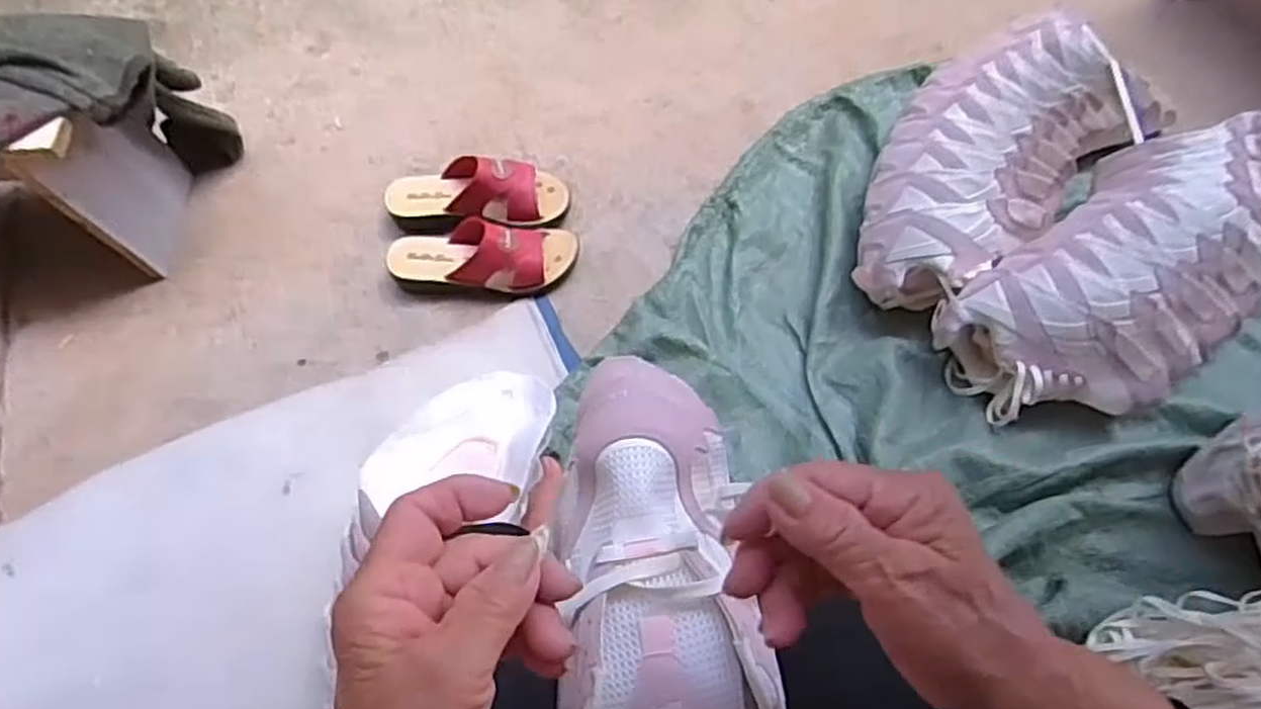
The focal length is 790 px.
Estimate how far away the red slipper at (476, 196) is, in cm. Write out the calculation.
Edges: (384, 194), (570, 192)
Actual span parallel to the image plane ≈ 23.6 cm
Apparent span = √((570 − 384)² + (194 − 192)²) = 186 px
Depth = focal length × actual span / apparent span = 790 × 23.6 / 186 = 100.2 cm
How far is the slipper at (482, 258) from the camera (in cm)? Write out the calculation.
Edges: (388, 251), (576, 262)
Actual span parallel to the image plane ≈ 23.0 cm
Apparent span = √((576 − 388)² + (262 − 251)²) = 188 px
Depth = focal length × actual span / apparent span = 790 × 23.0 / 188 = 96.6 cm
